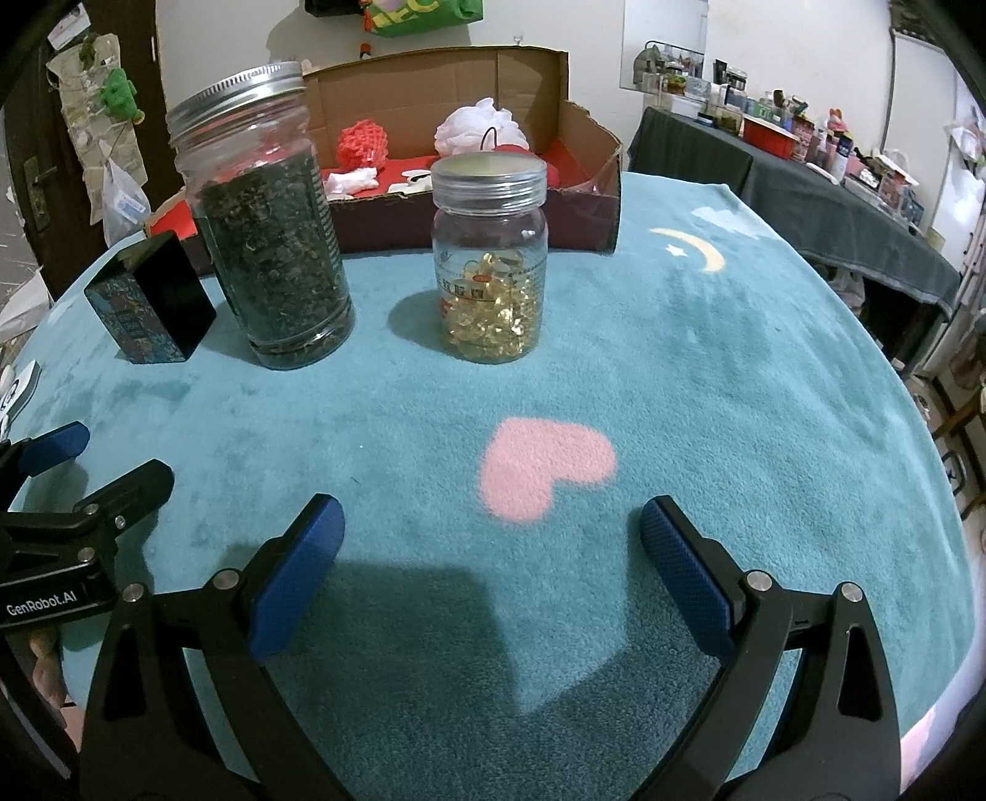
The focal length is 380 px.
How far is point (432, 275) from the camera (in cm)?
20.4
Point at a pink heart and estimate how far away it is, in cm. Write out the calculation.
Position in the image: (529, 455)
Endpoints: (480, 468), (612, 475)
Apparent span = √((612 - 480)² + (475 - 468)²) = 132 px
Physical span ≈ 4.4 cm
Depth = focal length × physical span / apparent span = 380 × 4.4 / 132 = 12.7 cm
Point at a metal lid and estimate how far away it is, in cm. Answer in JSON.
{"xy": [487, 182], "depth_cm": 10.4}
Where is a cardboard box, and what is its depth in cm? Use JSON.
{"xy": [408, 93], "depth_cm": 32.7}
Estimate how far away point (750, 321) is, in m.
0.177
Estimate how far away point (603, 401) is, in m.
0.141
